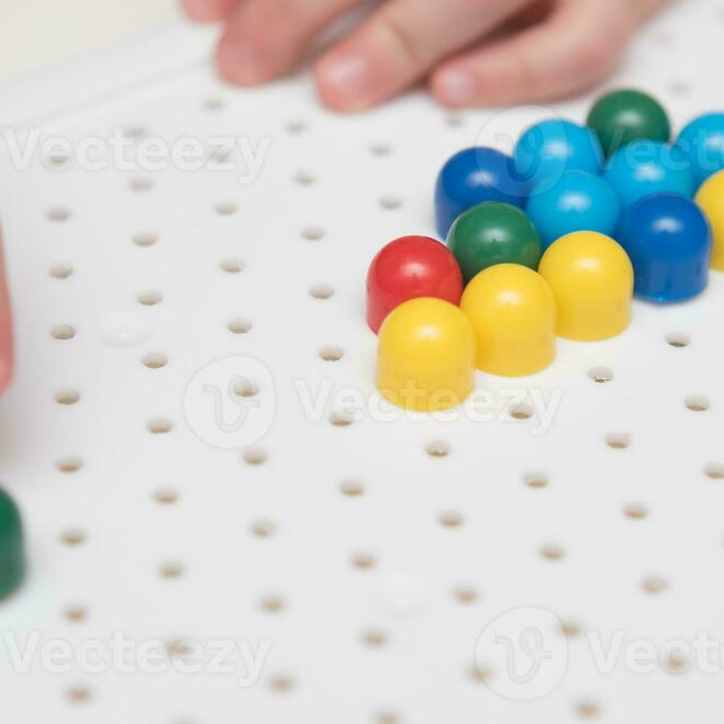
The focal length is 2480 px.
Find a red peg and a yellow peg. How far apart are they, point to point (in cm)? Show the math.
Red peg: at (410, 276), depth ≈ 27.7 cm
Yellow peg: at (511, 320), depth ≈ 27.2 cm
Offset across the image ≈ 1.2 cm
Depth offset = 27.7 - 27.2 = 0.5 cm
Straight-line distance = sqrt(offset across the image^2 + depth offset^2) = sqrt(1.2^2 + 0.5^2) = 1.3 cm
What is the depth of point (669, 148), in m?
0.30
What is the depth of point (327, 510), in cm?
25.8
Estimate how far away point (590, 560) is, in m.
0.25
